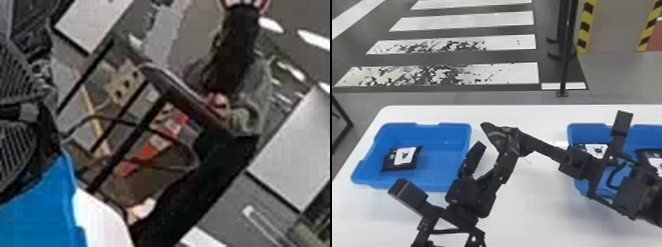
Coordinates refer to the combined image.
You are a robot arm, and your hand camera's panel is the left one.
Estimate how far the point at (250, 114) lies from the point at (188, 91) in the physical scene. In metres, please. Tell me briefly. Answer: Estimated: 0.42 m.
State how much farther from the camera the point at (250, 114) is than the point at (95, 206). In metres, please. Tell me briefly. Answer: By about 1.34 m.
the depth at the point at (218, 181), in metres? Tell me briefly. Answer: Approximately 2.28 m.
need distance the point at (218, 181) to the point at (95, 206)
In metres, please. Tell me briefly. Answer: 1.48 m
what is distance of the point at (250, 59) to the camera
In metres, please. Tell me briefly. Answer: I'd say 2.24 m.
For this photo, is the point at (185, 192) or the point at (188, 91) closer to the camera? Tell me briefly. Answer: The point at (188, 91), by the look of it.
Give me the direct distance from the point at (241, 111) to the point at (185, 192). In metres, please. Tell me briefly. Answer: I get 0.47 m.
